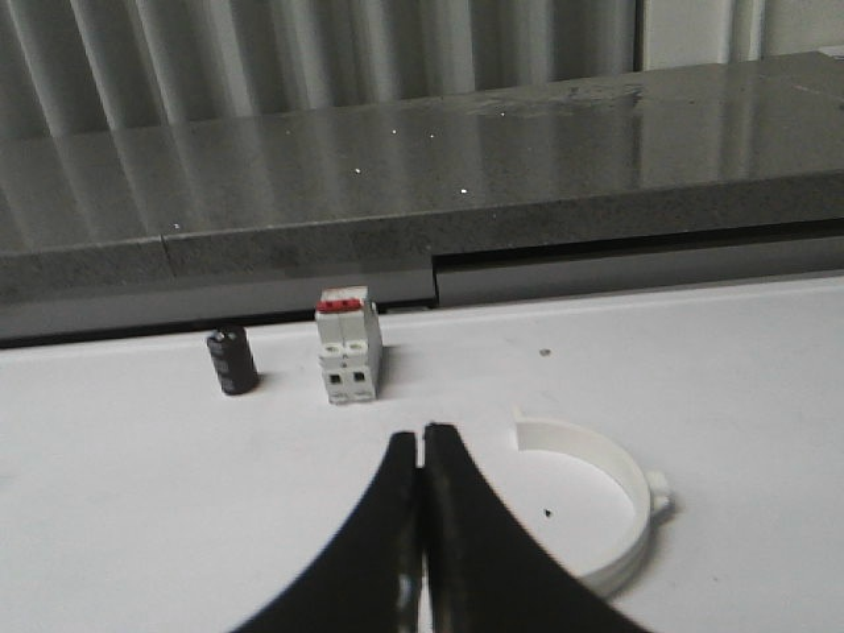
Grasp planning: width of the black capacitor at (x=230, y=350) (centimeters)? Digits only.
2.8
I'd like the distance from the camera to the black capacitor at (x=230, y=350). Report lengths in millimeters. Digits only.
489
